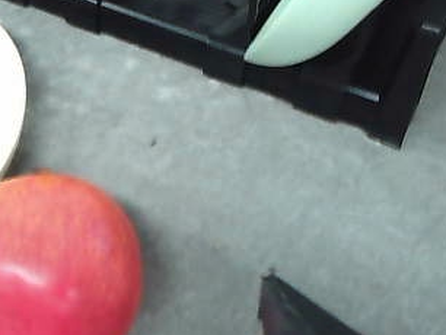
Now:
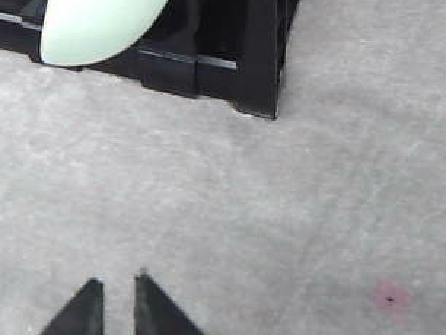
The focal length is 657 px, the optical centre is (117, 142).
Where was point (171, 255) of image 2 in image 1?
[302, 231]
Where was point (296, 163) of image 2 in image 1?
[413, 183]
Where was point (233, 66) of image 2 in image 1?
[376, 98]
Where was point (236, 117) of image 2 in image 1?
[367, 142]
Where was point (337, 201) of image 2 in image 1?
[444, 216]
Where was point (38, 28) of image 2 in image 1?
[219, 46]
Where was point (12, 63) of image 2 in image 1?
[186, 72]
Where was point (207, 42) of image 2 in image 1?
[360, 75]
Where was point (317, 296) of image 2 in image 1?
[420, 281]
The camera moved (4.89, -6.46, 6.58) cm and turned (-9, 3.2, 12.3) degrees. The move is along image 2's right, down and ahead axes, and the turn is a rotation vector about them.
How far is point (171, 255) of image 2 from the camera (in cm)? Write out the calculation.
Same point in image 1: (302, 231)
Lens distortion: small
With the camera's turn undone = (302, 231) rotated by (9, -3.2, -12.3) degrees = (266, 91)
Shift in y = 91 - 255 = -164 px
Pixels from centre = 91 - 142 = -51 px
Depth = (focal length × move down - pixels from centre × move ahead) / shift = (657 × (-6.46) - (-51) × 6.58) / (-164) = (-4244.22 - (-335.58)) / (-164) = -3908.64 / (-164) = 23.8 cm
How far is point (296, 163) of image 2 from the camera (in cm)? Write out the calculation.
Same point in image 1: (413, 183)
Lens distortion: small
With the camera's turn undone = (413, 183) rotated by (9, -3.2, -12.3) degrees = (364, 21)
Shift in y = 21 - 163 = -142 px
Pixels from centre = 21 - 142 = -121 px
Depth = (focal length × move down - pixels from centre × move ahead) / shift = (657 × (-6.46) - (-121) × 6.58) / (-142) = (-4244.22 - (-796.18)) / (-142) = -3448.04 / (-142) = 24.3 cm
